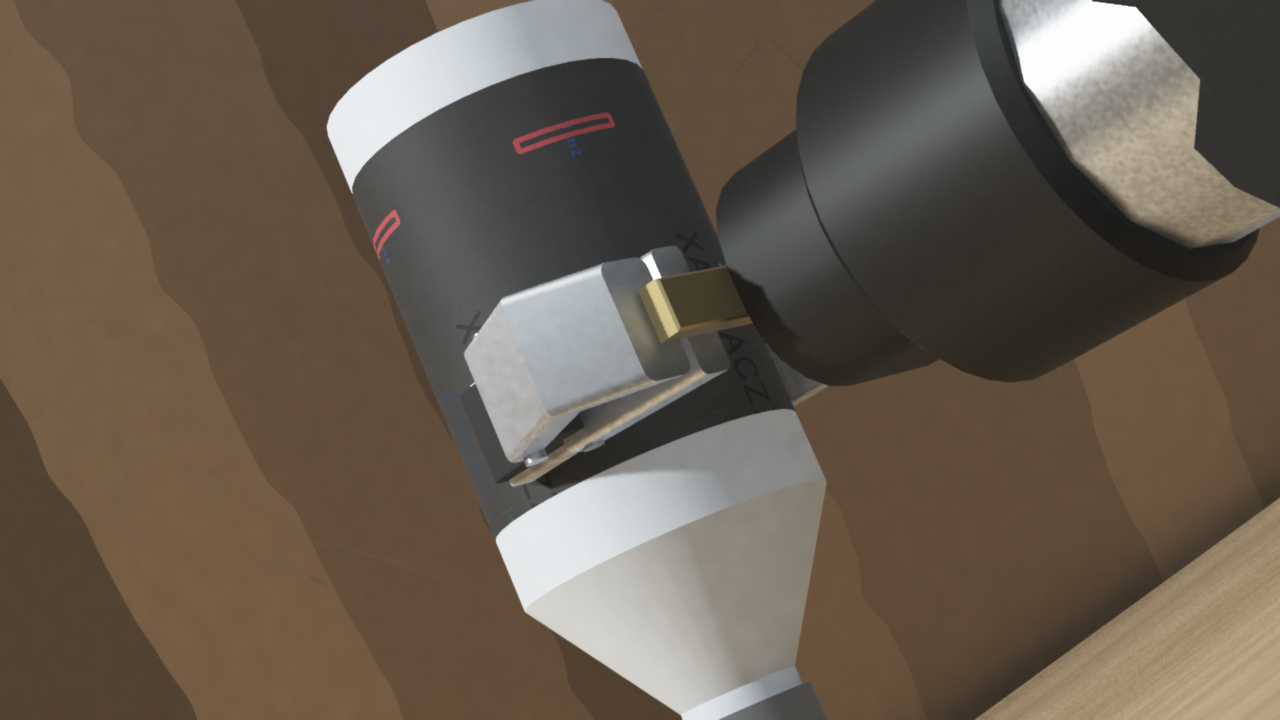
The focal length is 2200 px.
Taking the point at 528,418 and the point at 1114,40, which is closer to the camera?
the point at 1114,40

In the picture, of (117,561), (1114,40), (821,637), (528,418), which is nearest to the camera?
(1114,40)

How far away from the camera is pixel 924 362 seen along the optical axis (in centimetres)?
42.2

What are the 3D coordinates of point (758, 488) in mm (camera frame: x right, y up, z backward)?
(24, -26, -439)

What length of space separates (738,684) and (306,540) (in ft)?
0.57

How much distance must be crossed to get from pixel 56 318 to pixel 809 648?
245mm

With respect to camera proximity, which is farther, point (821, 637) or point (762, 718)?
point (821, 637)

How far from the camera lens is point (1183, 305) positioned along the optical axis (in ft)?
2.32

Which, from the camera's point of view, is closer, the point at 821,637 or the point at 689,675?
the point at 689,675

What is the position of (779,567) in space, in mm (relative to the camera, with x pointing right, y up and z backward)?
(28, -42, -446)

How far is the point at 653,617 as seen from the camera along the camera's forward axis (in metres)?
0.44

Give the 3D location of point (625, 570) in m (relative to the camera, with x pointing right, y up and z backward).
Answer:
(-0.003, -0.042, -0.435)

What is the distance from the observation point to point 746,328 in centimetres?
45.9

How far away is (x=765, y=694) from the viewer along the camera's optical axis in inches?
17.63

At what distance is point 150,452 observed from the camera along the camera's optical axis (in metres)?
0.56

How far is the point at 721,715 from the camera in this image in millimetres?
448

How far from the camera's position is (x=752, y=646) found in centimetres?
44.6

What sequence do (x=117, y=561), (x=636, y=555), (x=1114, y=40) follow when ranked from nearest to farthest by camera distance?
(x=1114, y=40) < (x=636, y=555) < (x=117, y=561)

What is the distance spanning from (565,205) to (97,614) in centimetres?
19.4

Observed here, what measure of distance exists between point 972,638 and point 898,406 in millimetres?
80

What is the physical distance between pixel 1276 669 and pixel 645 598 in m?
0.27

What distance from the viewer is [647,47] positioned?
2.007 feet
